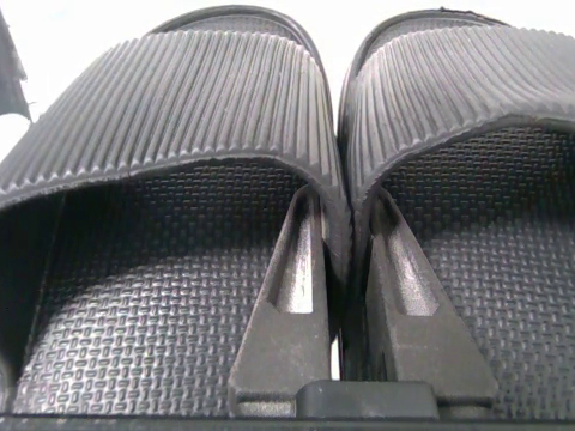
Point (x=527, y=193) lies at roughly 125 mm from the camera.
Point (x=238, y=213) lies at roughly 128 mm from the camera.
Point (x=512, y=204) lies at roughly 125 mm from the camera.
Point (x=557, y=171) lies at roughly 125 mm from the camera.
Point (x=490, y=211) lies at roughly 124 mm from the camera.
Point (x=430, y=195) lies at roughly 123 mm from the camera.
